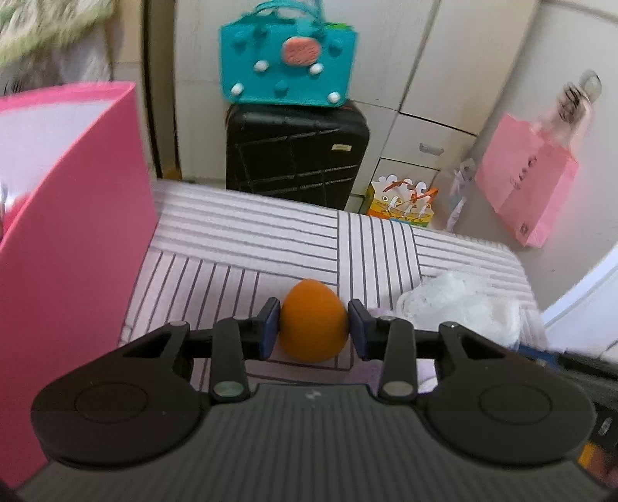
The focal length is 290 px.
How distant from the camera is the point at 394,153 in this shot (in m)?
0.964

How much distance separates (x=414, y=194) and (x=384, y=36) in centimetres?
57.2

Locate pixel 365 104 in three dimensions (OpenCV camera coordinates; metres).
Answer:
(0.164, -0.416, 0.818)

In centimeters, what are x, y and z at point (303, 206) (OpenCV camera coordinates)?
(-0.7, -2.8, 24.6)

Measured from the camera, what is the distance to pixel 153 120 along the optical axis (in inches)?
23.68

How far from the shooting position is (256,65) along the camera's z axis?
0.545 meters

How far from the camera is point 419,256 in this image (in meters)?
0.239

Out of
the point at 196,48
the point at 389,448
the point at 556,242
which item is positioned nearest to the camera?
the point at 389,448

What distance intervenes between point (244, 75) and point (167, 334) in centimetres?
63.3

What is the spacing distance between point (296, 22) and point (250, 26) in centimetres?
10.3

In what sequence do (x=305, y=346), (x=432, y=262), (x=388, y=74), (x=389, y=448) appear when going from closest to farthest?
(x=389, y=448), (x=305, y=346), (x=432, y=262), (x=388, y=74)

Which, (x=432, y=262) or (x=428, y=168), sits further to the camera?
(x=428, y=168)

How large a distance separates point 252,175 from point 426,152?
635 millimetres

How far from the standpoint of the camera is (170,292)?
0.556ft

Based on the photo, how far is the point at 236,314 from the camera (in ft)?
0.563

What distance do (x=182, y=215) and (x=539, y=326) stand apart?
0.349 metres

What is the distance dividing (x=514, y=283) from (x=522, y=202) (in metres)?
0.507

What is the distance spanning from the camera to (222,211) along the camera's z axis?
0.730 feet

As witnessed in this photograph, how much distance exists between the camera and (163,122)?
39.18 inches

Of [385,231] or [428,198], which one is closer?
[385,231]

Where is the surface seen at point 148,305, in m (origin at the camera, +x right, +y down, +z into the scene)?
(-0.104, 0.043, 0.160)

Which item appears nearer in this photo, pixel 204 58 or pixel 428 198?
pixel 204 58

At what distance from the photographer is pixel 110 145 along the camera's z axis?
0.110 meters
